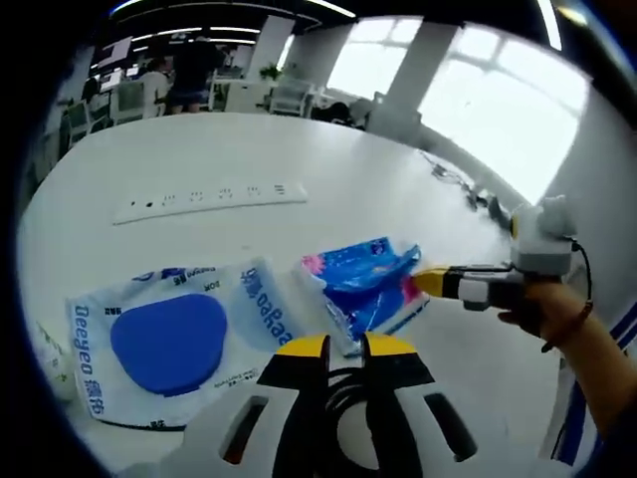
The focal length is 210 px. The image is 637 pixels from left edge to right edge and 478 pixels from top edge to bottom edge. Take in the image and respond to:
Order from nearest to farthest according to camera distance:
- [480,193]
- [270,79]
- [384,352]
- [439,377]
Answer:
[384,352] < [439,377] < [480,193] < [270,79]

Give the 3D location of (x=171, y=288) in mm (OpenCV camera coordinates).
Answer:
(-143, 37, 135)

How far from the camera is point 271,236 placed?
0.233 m

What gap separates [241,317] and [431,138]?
2.580 m

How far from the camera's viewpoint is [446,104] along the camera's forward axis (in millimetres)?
1803

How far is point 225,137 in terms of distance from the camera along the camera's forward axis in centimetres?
39.8

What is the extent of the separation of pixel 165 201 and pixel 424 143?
257.5 centimetres

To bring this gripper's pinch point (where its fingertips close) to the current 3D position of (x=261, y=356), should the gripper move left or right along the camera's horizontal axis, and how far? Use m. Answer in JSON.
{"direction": "left", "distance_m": 0.054}

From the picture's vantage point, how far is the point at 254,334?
14.0 cm

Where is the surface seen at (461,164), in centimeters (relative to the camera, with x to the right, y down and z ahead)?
(129.1, -84.9, 186.1)

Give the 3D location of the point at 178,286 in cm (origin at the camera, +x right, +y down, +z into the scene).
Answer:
(-13.8, 3.5, 14.0)

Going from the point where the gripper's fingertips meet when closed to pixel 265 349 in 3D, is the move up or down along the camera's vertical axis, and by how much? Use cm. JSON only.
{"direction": "down", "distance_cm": 2.5}

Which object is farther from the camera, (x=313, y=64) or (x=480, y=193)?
(x=313, y=64)

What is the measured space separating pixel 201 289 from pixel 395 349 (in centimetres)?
15.4

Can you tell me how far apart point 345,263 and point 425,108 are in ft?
8.755

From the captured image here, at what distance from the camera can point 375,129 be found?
1.082 metres

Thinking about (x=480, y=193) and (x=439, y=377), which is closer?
(x=439, y=377)

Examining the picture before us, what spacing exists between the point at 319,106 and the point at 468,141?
1.741 meters

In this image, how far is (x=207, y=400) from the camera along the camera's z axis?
0.304 feet

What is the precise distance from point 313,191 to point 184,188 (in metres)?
0.205

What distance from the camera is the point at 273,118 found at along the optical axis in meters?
0.634

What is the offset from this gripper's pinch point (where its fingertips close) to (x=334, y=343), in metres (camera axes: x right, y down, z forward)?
(-0.002, 0.034, 0.045)

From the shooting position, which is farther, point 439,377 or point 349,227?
point 349,227

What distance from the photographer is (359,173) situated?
46.8 centimetres

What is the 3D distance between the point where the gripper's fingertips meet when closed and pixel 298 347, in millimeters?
35

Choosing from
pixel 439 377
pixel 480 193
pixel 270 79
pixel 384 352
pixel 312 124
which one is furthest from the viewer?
pixel 270 79

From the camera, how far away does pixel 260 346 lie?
0.135m
